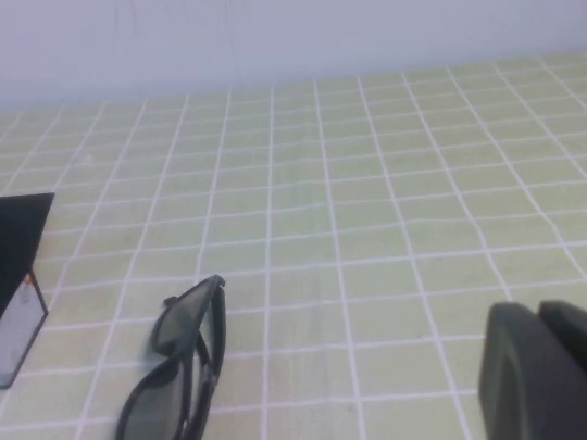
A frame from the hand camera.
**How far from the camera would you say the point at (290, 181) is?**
Approximately 0.549 meters.

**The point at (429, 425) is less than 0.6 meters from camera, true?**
Yep

